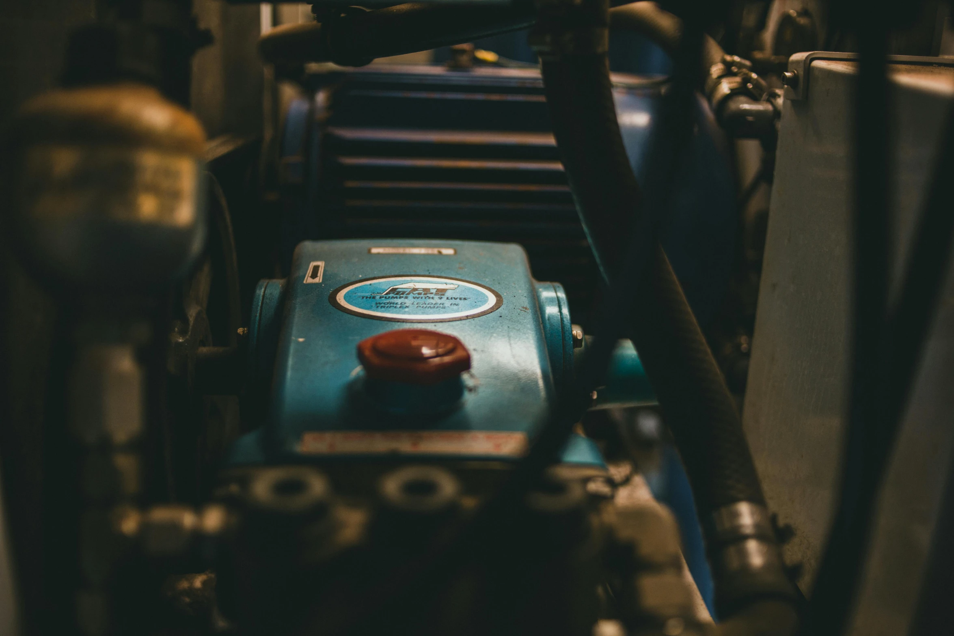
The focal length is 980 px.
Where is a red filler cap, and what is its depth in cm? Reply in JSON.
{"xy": [413, 356], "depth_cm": 39.7}
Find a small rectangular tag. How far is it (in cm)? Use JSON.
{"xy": [413, 443], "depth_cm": 38.9}
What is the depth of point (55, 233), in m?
0.292
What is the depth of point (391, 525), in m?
0.331
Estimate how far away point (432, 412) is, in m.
0.406
